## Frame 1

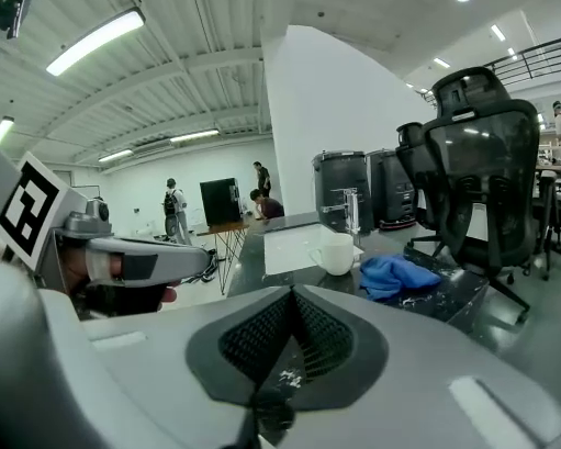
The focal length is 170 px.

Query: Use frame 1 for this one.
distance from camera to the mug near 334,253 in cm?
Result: 34 centimeters
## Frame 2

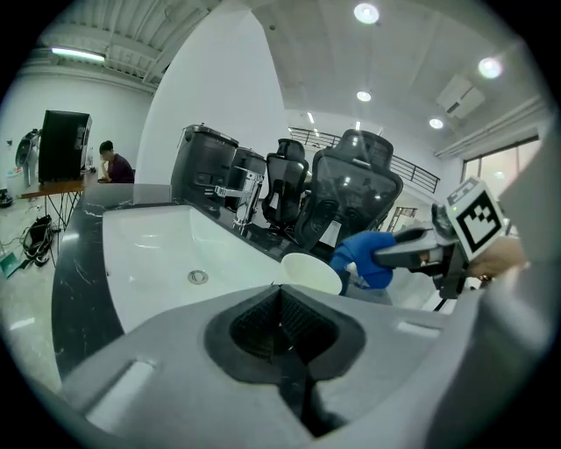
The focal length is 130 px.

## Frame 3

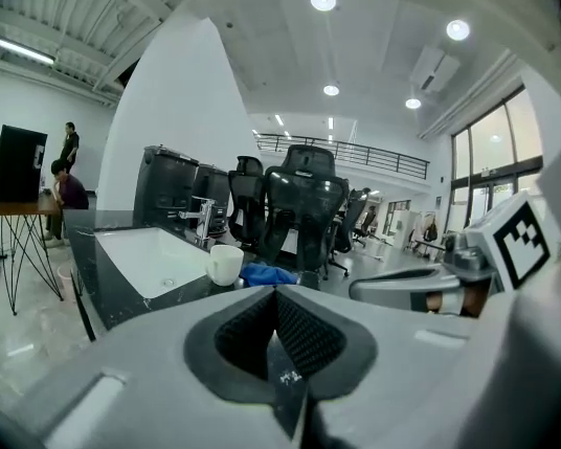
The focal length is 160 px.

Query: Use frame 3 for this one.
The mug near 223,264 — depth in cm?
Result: 33 centimeters
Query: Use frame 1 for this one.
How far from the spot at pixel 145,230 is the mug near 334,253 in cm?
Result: 587 centimeters
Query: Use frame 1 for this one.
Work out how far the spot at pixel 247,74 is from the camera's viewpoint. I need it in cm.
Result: 197 centimeters
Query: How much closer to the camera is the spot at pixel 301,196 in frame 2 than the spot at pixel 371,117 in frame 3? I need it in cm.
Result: 356 centimeters
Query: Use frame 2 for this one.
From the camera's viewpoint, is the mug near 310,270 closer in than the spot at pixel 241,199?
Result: yes
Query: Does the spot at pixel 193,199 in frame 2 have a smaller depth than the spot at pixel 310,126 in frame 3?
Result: yes
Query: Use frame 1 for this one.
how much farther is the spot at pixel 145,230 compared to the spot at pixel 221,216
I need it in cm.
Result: 259 centimeters
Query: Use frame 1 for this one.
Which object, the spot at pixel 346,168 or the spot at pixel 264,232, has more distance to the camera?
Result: the spot at pixel 346,168
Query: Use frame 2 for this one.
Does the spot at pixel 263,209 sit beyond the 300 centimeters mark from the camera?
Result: no
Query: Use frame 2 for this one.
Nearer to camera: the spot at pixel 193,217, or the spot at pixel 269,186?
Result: the spot at pixel 193,217
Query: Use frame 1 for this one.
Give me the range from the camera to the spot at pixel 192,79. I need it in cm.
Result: 182 centimeters
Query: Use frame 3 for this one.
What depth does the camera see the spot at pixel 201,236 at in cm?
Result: 61 centimeters
